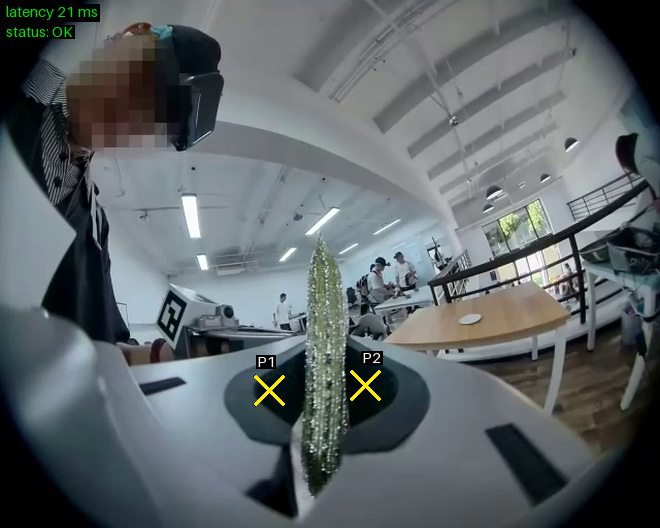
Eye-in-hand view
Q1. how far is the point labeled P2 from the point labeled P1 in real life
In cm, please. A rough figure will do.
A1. Approximately 5 centimeters.

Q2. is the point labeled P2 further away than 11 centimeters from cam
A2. No.

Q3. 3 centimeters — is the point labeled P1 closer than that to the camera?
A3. No.

